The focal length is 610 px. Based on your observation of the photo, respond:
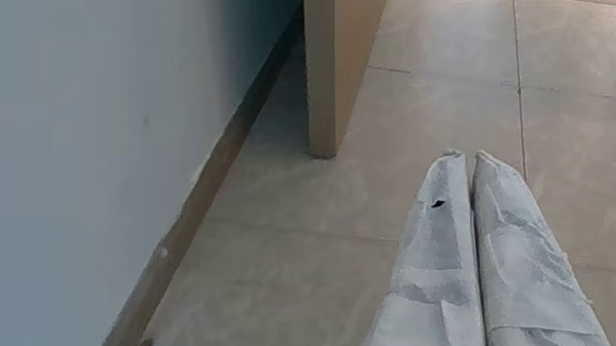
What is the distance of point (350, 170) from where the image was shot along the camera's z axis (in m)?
1.251

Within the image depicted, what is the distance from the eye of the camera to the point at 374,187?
1207 millimetres

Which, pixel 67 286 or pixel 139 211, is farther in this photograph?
pixel 139 211

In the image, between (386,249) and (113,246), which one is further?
(386,249)

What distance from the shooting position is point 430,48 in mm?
1650

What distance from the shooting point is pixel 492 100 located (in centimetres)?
144.9

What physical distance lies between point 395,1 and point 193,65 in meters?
1.002

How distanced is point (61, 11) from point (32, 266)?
27.5 cm

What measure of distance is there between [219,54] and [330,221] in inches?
14.63

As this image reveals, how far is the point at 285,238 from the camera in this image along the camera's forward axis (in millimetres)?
1109

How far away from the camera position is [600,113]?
1.401 meters

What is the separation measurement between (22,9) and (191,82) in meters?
0.426

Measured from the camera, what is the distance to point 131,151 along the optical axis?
0.890m

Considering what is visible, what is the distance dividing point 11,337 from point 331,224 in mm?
573

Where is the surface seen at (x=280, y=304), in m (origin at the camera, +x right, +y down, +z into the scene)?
(-0.042, 0.214, 0.993)

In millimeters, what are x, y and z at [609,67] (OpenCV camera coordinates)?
(830, -295, 1577)

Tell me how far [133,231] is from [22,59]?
336 mm

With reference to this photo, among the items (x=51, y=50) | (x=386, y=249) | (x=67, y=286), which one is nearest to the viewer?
(x=51, y=50)

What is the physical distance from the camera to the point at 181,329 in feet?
3.162

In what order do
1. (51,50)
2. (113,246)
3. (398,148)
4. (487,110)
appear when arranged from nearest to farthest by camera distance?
(51,50) → (113,246) → (398,148) → (487,110)

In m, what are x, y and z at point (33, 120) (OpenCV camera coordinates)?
(-0.277, -0.052, 0.679)

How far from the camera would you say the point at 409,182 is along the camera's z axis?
3.994 ft

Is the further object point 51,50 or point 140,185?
point 140,185
